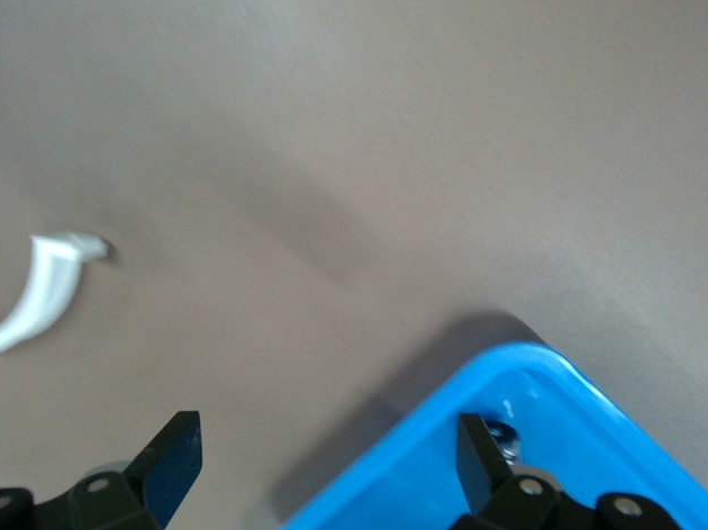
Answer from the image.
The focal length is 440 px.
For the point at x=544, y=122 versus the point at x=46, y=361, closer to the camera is the point at x=544, y=122.
